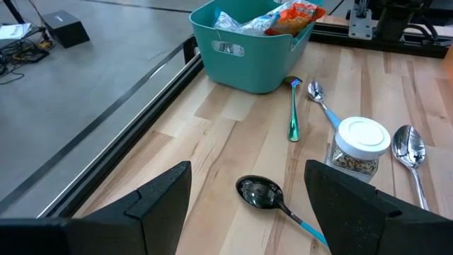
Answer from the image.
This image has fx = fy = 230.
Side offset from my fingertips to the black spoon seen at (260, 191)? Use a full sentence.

The off-center distance of the black spoon seen at (260, 191) from the gripper centerline is 2.7 centimeters right.

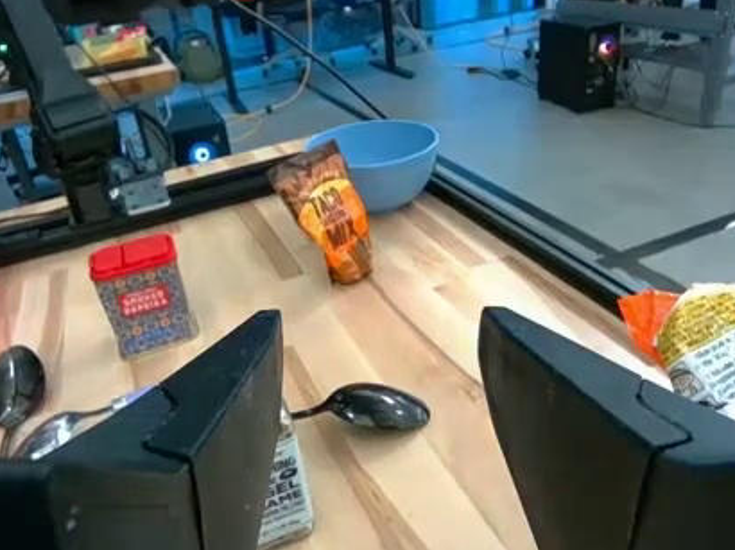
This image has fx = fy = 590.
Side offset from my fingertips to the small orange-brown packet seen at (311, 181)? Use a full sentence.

The off-center distance of the small orange-brown packet seen at (311, 181) from the gripper centerline is 3.5 centimeters left.

